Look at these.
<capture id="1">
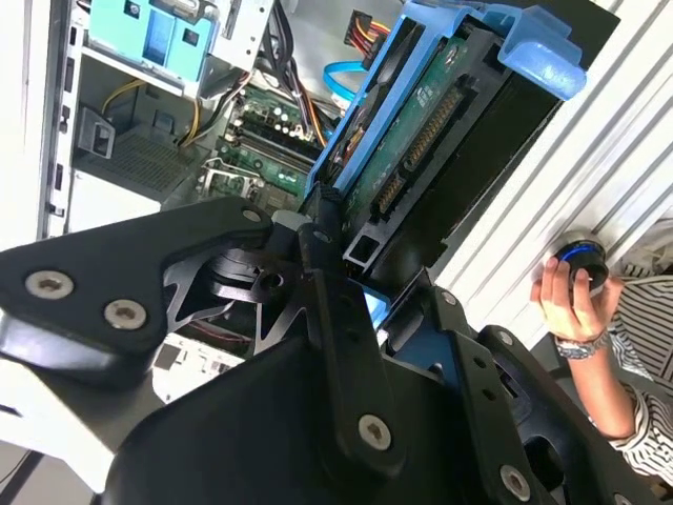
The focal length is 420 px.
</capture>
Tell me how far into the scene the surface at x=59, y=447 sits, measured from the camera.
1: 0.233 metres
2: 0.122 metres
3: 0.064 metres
3: 0.064 metres

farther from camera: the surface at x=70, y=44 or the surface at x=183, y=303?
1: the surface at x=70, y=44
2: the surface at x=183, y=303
1: the surface at x=70, y=44

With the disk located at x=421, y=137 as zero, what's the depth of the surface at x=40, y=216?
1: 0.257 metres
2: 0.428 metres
1: 0.257 metres

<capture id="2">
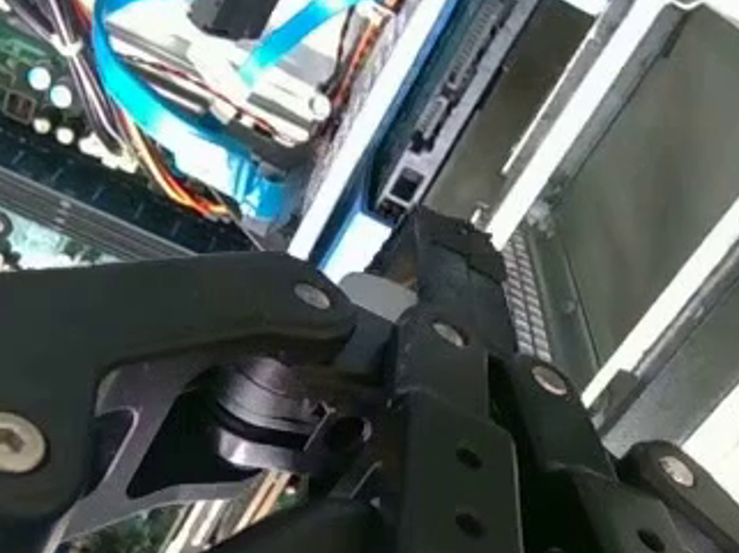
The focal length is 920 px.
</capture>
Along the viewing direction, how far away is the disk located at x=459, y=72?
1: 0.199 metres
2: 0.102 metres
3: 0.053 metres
1: 0.199 metres

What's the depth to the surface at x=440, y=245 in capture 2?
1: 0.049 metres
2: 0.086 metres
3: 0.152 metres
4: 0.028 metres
3: 0.152 metres

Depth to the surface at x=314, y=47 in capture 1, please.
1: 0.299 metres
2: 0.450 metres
2: 0.450 metres

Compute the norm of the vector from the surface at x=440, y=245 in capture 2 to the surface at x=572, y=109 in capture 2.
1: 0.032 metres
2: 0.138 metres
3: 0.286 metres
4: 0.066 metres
4: 0.066 metres

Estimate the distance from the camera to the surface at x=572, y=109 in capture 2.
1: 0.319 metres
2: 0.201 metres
2: 0.201 metres

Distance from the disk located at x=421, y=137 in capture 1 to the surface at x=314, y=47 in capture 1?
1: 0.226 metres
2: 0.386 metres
2: 0.386 metres

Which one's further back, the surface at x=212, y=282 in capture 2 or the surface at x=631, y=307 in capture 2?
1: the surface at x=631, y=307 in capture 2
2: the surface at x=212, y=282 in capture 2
1: the surface at x=631, y=307 in capture 2

